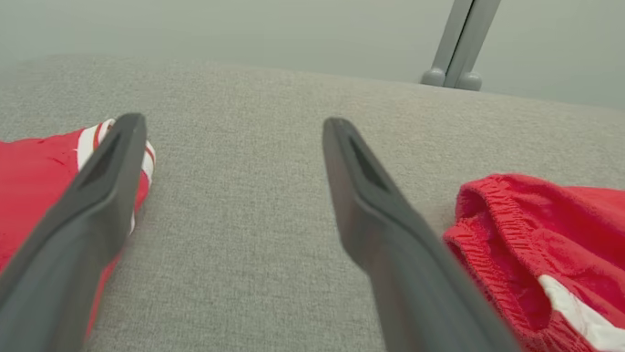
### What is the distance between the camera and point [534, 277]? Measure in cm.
25.2 cm.

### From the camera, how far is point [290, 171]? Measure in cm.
I'd say 32.8 cm.

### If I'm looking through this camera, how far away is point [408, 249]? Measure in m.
About 0.078 m.

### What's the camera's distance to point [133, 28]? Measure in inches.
Around 29.6 in.

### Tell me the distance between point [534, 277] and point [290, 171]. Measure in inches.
Roughly 6.1 in in a straight line.

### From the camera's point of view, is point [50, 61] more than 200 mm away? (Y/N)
Y

